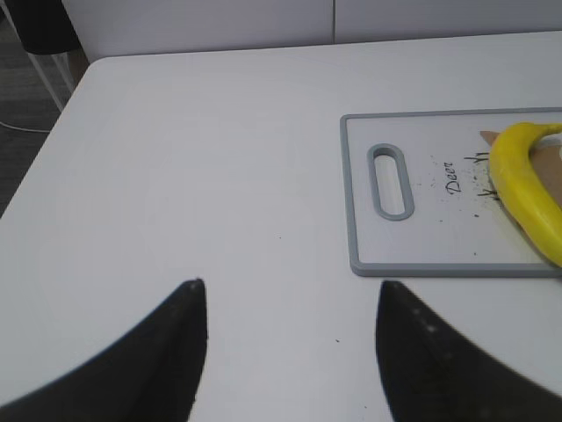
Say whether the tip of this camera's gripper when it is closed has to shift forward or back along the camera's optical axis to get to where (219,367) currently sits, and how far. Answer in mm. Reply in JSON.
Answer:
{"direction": "forward", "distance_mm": 227}

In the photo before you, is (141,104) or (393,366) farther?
(141,104)

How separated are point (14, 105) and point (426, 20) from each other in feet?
5.892

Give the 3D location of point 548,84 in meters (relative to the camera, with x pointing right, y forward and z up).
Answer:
(0.341, 0.559, 0.145)

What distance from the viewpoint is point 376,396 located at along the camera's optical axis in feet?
1.064

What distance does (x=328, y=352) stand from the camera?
1.143 feet

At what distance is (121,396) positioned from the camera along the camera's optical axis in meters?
0.067

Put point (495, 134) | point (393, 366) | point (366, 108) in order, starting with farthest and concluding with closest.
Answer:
point (366, 108)
point (495, 134)
point (393, 366)

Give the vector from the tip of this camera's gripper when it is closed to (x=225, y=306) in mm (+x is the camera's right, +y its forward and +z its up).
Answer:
(-53, 263, -64)

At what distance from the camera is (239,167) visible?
501 millimetres

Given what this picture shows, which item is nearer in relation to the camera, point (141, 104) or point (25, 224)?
point (25, 224)

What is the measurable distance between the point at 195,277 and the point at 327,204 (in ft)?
0.504

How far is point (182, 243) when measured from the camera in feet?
1.422

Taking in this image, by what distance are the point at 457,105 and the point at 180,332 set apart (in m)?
0.532

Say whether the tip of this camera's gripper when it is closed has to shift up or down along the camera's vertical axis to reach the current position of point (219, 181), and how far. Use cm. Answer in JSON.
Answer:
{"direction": "up", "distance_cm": 5.1}

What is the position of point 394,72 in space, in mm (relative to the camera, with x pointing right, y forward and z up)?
(156, 605, 175)

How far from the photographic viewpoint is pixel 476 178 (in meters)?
0.454

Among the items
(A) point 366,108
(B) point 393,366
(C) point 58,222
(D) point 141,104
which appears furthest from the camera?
(D) point 141,104

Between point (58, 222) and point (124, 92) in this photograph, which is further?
point (124, 92)

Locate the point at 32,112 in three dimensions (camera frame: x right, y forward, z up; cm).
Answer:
(-102.3, 178.2, 34.8)

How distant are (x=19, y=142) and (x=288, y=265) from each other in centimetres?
162.7

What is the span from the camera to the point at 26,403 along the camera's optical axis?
2.53 inches

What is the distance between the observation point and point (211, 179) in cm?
49.1

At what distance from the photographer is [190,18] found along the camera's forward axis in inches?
25.76

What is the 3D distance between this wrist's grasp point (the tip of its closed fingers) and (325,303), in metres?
0.266

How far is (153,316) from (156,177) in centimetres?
42.4

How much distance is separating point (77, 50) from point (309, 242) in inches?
22.25
